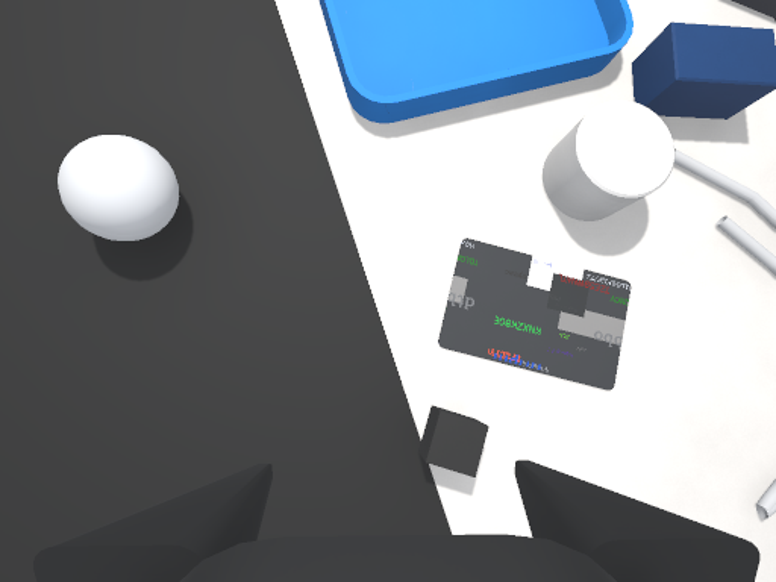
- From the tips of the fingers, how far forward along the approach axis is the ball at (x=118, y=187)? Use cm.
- That'd be 6.2 centimetres.
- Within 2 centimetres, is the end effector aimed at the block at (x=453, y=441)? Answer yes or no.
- No
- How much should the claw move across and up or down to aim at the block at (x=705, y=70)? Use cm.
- Move 14.2 centimetres right and 12.5 centimetres up.
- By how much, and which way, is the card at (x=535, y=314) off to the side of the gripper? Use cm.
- From here, 6.8 centimetres right.
